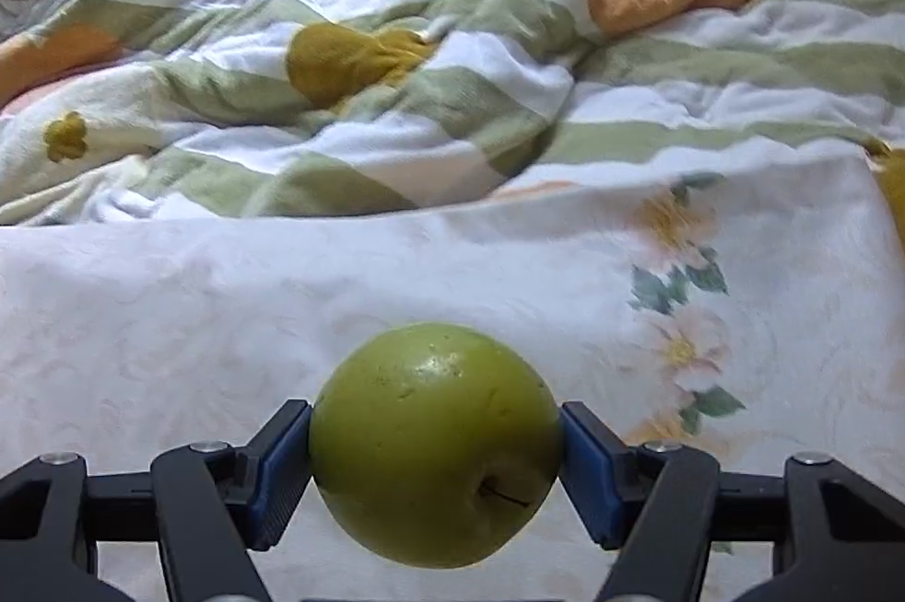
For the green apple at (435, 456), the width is 47 millimetres.
